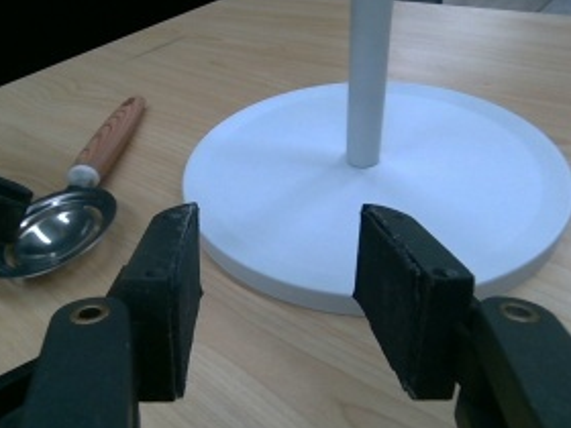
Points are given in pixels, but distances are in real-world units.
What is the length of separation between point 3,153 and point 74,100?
0.09 meters

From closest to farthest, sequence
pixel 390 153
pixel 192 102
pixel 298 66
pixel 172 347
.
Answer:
pixel 172 347 → pixel 390 153 → pixel 192 102 → pixel 298 66

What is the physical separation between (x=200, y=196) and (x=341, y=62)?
0.736 feet

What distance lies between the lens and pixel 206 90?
1.237 feet

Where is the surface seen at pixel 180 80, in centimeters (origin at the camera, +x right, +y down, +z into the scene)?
(-9.5, -12.1, 39.9)

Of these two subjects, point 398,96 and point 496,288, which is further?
point 398,96

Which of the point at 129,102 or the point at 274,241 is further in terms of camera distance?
the point at 129,102

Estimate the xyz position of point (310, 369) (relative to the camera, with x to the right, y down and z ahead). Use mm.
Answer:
(10, 60, 168)

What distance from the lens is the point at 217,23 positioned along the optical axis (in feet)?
1.74

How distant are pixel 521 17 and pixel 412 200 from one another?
33.8 cm

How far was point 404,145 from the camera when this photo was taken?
0.27 metres

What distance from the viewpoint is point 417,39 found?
0.43 metres

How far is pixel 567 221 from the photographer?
8.19 inches

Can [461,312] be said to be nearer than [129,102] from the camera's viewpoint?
Yes

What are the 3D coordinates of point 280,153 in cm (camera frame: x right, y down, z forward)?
(-0.3, -3.6, 27.0)

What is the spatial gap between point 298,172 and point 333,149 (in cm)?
3.0

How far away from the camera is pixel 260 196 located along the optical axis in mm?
238

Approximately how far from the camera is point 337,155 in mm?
264

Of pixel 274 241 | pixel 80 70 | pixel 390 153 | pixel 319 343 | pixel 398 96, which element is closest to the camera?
pixel 319 343

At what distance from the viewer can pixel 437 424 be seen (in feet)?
0.49

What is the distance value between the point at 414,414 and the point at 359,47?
159mm

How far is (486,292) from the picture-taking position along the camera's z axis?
0.609 feet

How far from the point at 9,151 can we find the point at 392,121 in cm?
27.9
